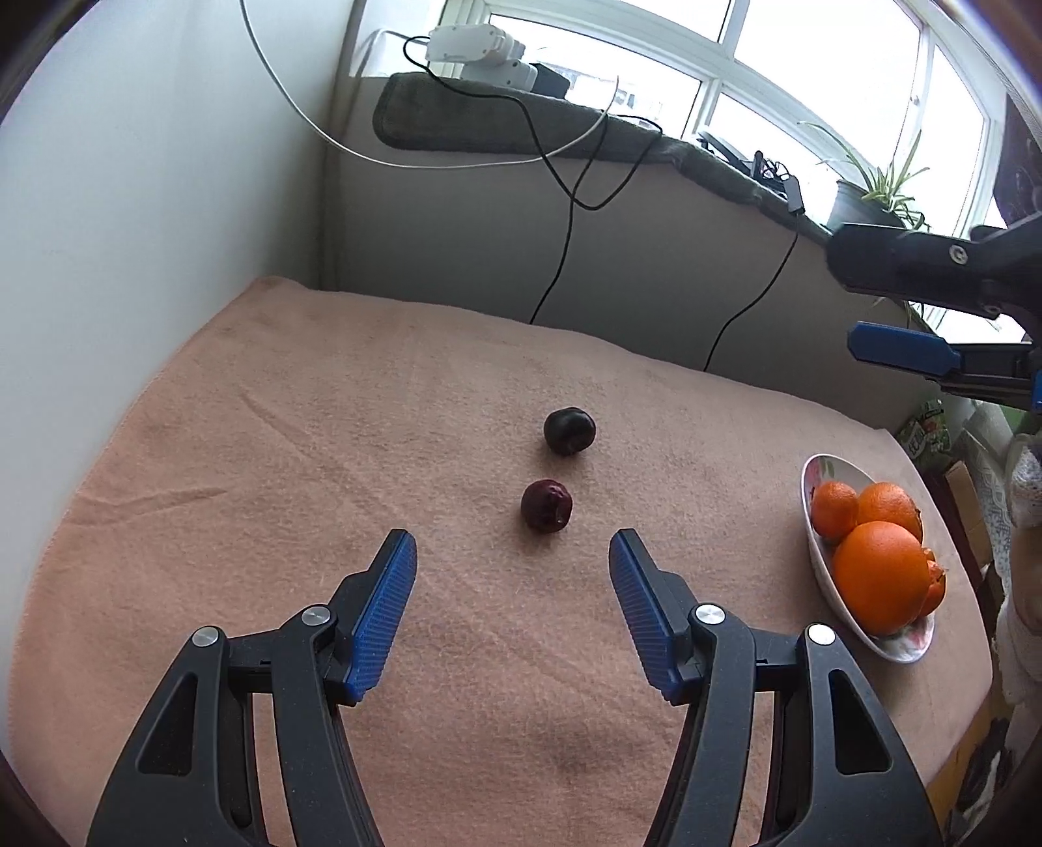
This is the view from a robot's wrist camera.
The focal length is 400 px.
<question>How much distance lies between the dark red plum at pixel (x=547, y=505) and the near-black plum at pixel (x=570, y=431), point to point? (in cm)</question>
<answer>5 centimeters</answer>
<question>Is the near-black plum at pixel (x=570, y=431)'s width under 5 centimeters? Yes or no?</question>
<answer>yes</answer>
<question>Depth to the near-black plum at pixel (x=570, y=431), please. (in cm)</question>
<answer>21 centimeters</answer>
